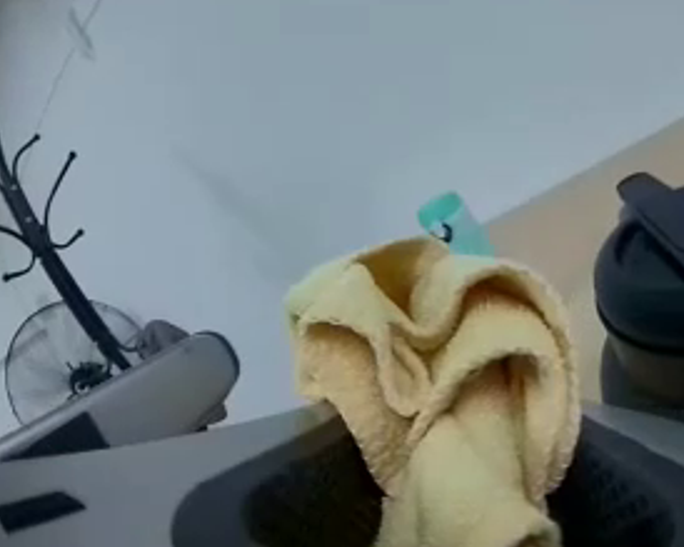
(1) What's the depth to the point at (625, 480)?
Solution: Judging by eye, the point at (625, 480) is 5.8 cm from the camera.
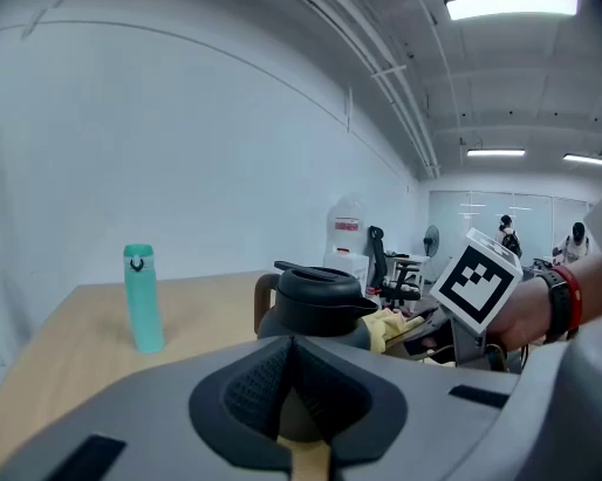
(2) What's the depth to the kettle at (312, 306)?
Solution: Judging by eye, the kettle at (312, 306) is 16.1 cm from the camera.
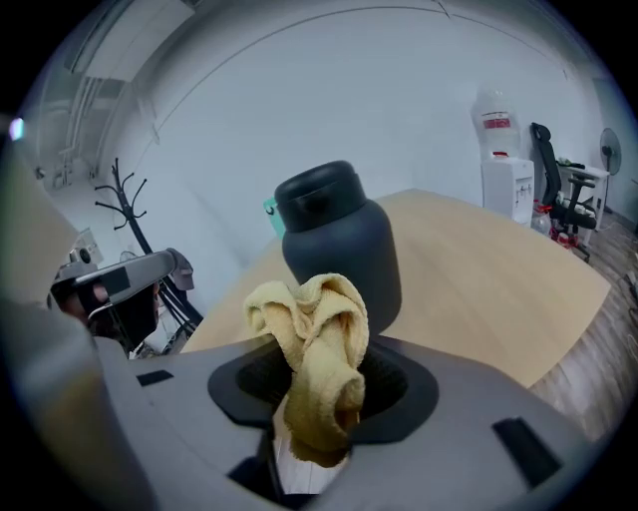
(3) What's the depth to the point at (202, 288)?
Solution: Judging by eye, the point at (202, 288) is 157.4 cm from the camera.
